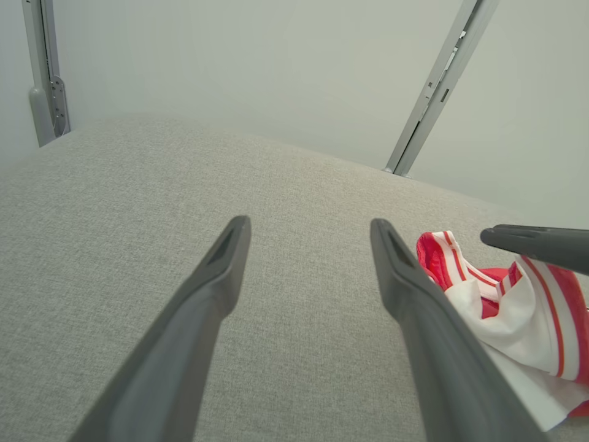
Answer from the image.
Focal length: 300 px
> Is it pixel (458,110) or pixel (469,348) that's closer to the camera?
pixel (469,348)
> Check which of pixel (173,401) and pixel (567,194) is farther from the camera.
pixel (567,194)
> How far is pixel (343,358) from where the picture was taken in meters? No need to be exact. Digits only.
0.23
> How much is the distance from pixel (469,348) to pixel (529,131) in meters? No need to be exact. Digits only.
1.01
